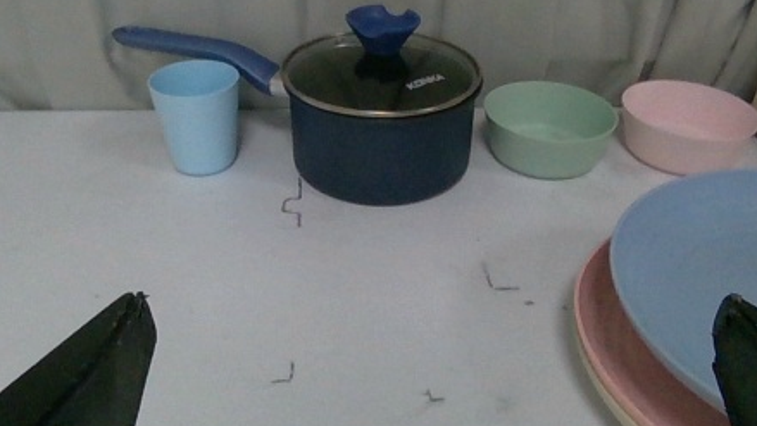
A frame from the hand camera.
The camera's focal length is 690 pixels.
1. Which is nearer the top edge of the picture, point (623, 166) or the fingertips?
point (623, 166)
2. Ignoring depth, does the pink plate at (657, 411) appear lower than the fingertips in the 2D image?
yes
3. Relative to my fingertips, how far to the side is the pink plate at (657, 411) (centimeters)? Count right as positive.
15.9
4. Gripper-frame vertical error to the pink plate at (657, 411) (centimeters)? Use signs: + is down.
24.4
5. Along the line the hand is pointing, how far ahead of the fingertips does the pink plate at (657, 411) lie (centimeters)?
18.0
